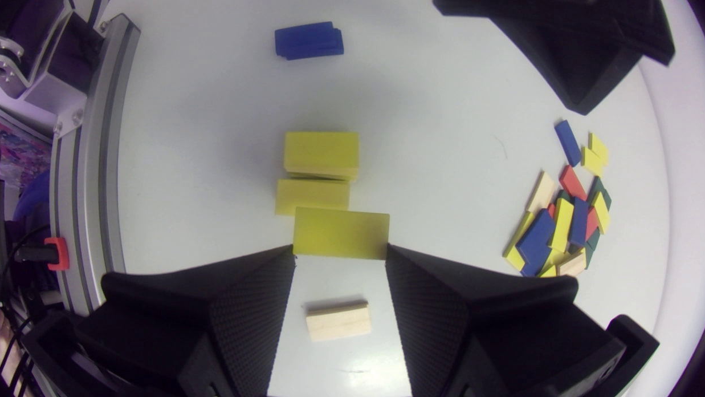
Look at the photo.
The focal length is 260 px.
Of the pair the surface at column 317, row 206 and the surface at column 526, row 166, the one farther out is the surface at column 526, row 166.
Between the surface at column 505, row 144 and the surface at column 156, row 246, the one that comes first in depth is the surface at column 156, row 246.
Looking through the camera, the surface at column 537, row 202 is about 17.2 centimeters away.
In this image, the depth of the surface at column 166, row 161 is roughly 15.7 centimeters.
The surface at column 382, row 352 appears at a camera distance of 16.1 centimeters.
